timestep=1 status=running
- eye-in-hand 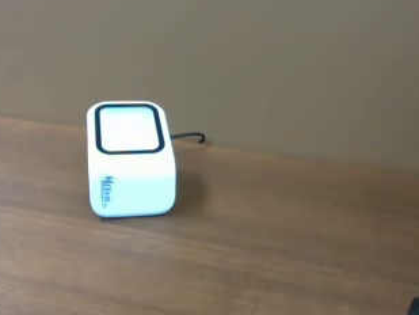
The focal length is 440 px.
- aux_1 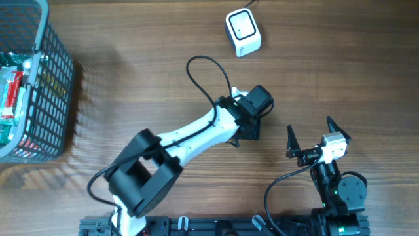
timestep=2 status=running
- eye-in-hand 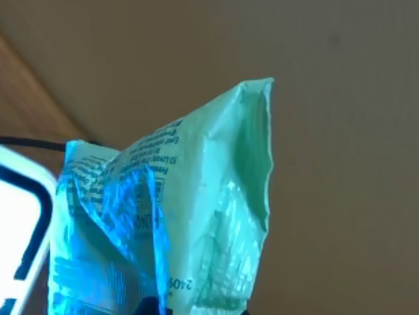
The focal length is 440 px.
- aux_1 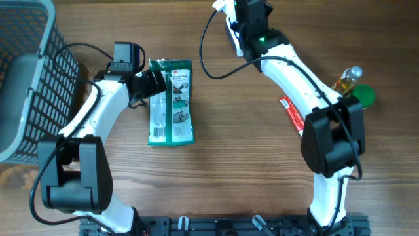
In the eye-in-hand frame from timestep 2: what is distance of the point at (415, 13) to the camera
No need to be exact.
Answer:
21 centimetres
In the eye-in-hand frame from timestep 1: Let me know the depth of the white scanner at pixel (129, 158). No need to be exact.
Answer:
45 centimetres
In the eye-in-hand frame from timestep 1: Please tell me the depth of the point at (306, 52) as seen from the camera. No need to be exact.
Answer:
57 centimetres
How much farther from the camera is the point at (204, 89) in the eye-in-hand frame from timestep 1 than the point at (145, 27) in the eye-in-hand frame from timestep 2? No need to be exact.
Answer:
35 centimetres
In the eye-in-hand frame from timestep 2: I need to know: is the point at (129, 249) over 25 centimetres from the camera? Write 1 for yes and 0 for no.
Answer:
0
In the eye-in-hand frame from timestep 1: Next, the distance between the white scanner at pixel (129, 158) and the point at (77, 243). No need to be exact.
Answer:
10 centimetres
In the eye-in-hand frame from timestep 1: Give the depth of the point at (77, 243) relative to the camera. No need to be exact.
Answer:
41 centimetres
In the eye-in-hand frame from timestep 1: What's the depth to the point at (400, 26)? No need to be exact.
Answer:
54 centimetres
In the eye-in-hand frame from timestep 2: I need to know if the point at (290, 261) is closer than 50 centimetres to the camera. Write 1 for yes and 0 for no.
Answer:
1
